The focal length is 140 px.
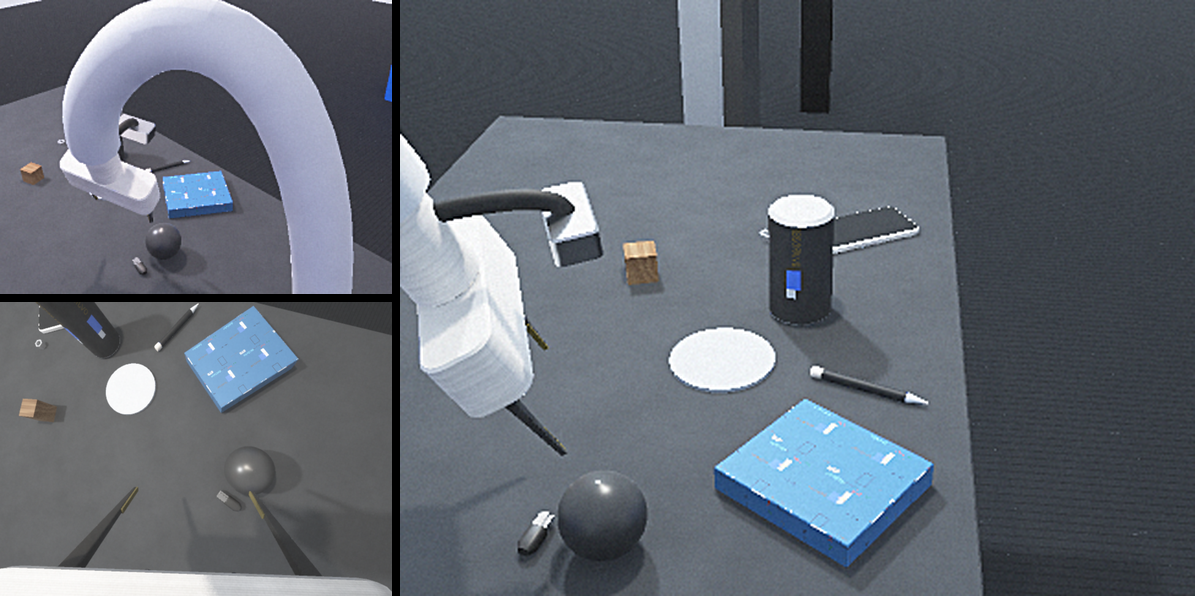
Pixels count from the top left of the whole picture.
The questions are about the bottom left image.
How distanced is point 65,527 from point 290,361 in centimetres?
48.2

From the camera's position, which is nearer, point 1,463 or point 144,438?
point 144,438

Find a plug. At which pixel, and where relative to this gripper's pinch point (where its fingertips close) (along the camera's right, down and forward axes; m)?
(229,501), offset (0.053, 0.039, 0.077)

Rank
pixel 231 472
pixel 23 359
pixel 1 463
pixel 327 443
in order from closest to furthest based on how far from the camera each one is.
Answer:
pixel 231 472 → pixel 327 443 → pixel 1 463 → pixel 23 359

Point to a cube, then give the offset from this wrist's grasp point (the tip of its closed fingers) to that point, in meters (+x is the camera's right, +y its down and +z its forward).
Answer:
(37, 410), offset (-0.297, -0.114, 0.128)

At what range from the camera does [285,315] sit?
0.819 feet

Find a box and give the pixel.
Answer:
(239, 359)

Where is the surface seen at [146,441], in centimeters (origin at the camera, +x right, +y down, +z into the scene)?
(-9.1, -1.3, 26.3)

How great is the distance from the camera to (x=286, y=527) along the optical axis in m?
0.216

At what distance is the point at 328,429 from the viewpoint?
221mm

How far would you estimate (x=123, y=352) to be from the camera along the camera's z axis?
0.955 ft

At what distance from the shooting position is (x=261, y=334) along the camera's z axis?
0.228 m

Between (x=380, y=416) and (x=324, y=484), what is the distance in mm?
131

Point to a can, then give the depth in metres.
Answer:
(85, 325), 0.230 metres

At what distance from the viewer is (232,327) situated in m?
0.236

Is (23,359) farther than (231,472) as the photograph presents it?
Yes

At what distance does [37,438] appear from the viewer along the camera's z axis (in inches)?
11.83

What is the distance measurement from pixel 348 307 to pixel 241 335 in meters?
1.294

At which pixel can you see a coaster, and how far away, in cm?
(130,389), 27.5 cm

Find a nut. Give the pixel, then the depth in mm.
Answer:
(40, 344), 315 mm

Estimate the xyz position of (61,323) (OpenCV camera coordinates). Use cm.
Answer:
(-21.0, -19.5, 22.3)

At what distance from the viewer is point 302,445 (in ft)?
0.736

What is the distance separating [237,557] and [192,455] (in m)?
0.174
